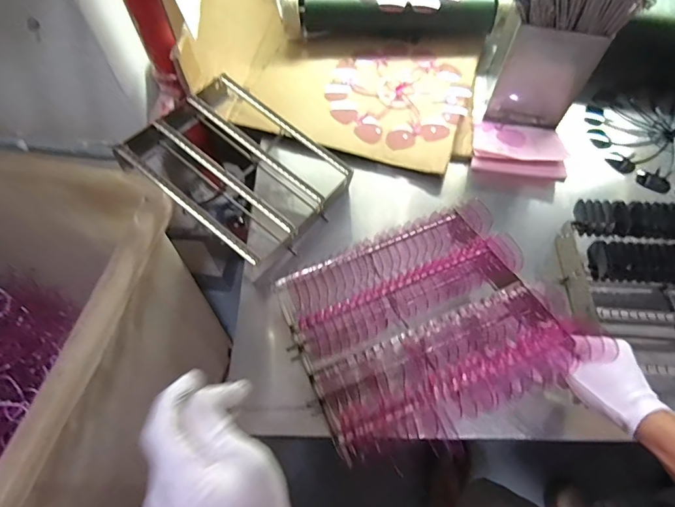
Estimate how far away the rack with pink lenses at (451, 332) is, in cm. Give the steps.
Endpoints: (340, 455), (590, 342)
Physical size ~ 36.0 cm
Apparent size = sqrt((590 - 340)**2 + (455 - 342)**2) = 274 px
Focal length ~ 430 px
Depth = focal length * physical size / apparent size = 430 * 36.0 / 274 = 56.5 cm
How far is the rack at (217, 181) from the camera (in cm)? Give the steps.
Endpoints: (153, 119), (302, 232)
Physical size ~ 32.3 cm
Apparent size = sqrt((302 - 153)**2 + (232 - 119)**2) = 187 px
Depth = focal length * physical size / apparent size = 430 * 32.3 / 187 = 74.3 cm
